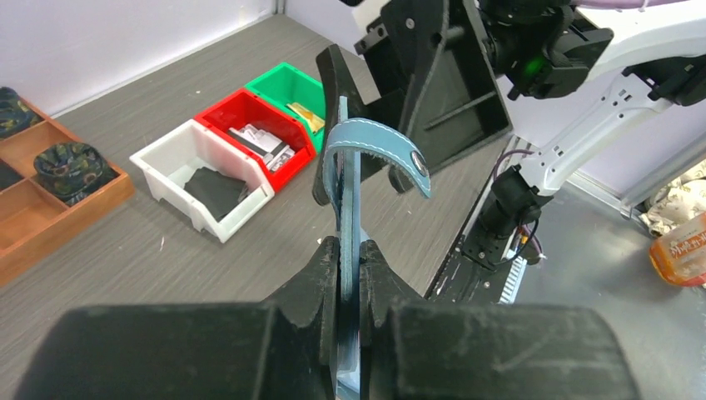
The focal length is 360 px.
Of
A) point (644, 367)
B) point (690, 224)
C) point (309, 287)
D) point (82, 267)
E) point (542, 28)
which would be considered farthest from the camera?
point (690, 224)

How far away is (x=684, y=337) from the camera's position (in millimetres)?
645

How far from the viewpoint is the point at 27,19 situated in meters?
0.548

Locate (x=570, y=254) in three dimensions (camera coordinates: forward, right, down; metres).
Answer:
(0.703, 0.429, 0.103)

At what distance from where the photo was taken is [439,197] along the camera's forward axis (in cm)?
71.8

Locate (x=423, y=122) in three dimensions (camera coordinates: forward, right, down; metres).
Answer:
(0.186, 0.037, -0.042)

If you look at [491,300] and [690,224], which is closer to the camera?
[491,300]

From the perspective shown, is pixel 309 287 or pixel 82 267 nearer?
pixel 309 287

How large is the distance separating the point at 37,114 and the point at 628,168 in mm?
1141

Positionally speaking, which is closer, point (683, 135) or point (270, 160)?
point (270, 160)

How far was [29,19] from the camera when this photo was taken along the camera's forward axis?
1.805 ft

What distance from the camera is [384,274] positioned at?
0.101m

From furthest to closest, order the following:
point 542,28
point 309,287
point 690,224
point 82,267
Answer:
1. point 690,224
2. point 82,267
3. point 542,28
4. point 309,287

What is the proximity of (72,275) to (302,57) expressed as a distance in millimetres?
664

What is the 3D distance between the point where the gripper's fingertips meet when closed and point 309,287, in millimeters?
60

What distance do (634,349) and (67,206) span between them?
0.922m

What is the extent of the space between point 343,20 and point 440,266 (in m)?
0.680

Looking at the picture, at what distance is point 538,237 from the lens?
71.2cm

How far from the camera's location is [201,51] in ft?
2.706

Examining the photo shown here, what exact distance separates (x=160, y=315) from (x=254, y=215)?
0.587m

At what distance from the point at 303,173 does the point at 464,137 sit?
50.1cm

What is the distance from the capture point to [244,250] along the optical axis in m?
0.562

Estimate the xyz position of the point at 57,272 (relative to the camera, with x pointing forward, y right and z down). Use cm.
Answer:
(48.4, -40.2, 9.6)

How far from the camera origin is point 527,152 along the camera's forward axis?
83.5 cm

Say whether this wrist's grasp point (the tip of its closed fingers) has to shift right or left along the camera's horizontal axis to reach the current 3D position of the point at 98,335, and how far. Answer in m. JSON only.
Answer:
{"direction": "left", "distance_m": 0.021}

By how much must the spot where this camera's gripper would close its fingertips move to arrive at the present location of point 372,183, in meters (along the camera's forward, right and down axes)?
(0.550, 0.041, -0.054)

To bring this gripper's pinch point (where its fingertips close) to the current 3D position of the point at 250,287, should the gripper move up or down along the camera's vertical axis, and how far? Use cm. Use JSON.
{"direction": "down", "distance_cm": 10.7}
